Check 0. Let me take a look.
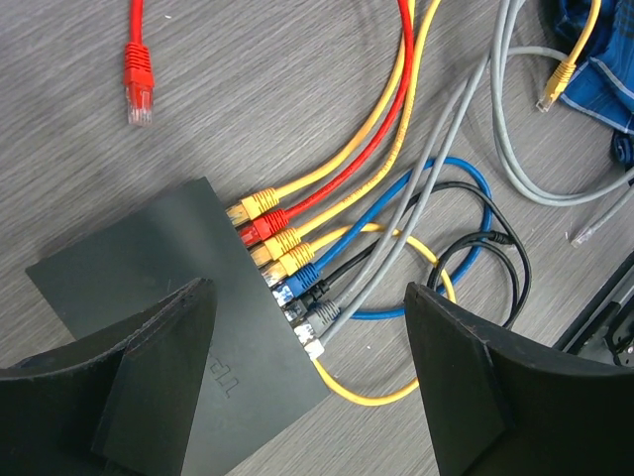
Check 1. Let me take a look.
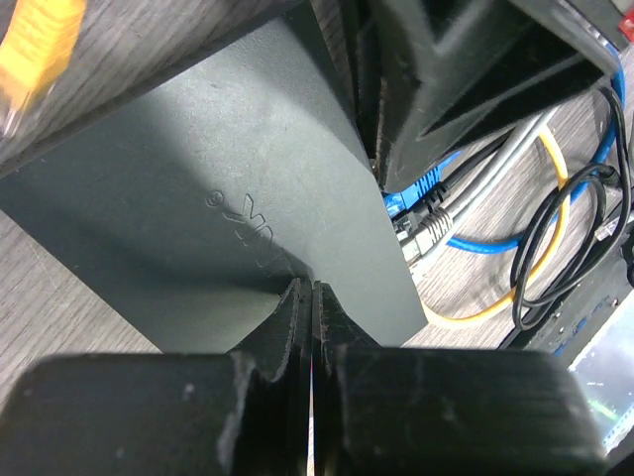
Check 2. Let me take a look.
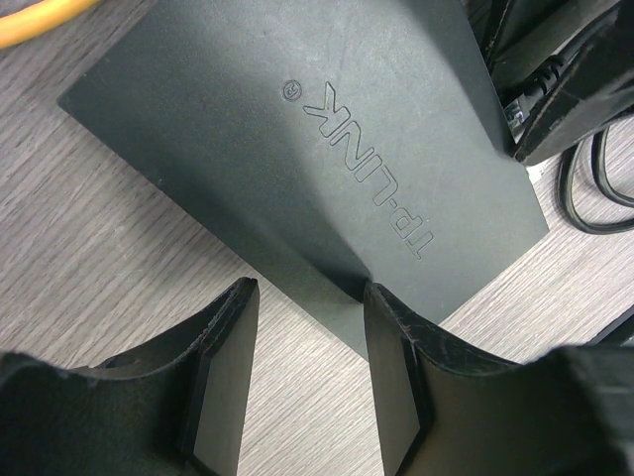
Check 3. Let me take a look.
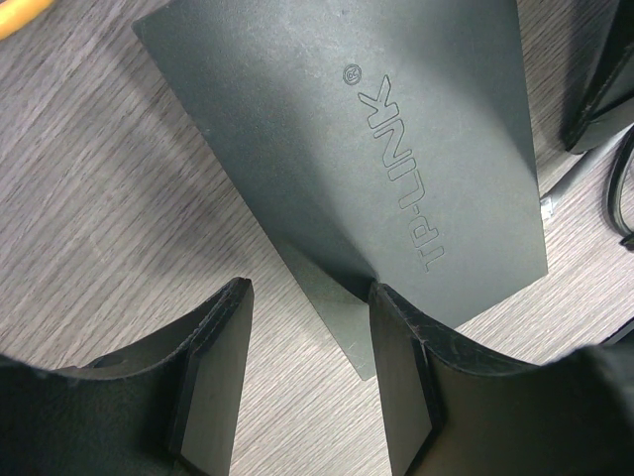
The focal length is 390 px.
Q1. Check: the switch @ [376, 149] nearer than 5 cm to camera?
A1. no

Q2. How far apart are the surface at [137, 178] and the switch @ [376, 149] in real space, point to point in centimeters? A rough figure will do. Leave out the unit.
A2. 8

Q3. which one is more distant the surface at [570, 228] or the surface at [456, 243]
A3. surface at [570, 228]

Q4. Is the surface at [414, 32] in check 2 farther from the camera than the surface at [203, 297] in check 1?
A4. no

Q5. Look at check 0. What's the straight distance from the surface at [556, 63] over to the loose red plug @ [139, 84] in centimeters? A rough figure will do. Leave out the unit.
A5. 36

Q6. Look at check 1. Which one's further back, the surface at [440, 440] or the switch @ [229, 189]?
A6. switch @ [229, 189]

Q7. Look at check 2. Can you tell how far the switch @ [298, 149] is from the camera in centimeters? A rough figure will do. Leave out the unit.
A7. 11

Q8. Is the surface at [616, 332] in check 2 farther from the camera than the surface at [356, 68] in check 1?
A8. yes

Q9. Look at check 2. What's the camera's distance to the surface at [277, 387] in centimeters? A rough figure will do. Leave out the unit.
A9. 20

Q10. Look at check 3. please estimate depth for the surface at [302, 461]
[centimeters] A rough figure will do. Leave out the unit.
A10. 24

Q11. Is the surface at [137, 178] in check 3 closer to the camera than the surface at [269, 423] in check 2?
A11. yes

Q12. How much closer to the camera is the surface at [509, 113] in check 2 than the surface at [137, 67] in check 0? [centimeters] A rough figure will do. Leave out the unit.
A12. 7

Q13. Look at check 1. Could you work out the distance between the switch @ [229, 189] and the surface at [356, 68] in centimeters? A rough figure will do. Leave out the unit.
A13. 5

